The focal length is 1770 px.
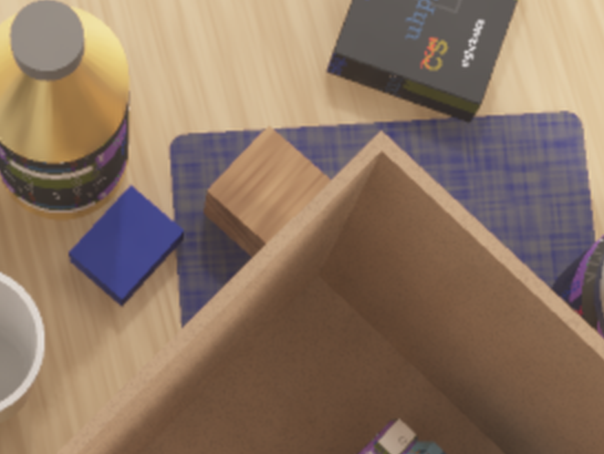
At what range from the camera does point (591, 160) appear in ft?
2.953

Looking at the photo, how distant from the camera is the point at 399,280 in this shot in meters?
0.770

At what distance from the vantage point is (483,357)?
762 mm

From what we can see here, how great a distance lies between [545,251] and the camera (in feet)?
2.906

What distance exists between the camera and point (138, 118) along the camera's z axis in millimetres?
883
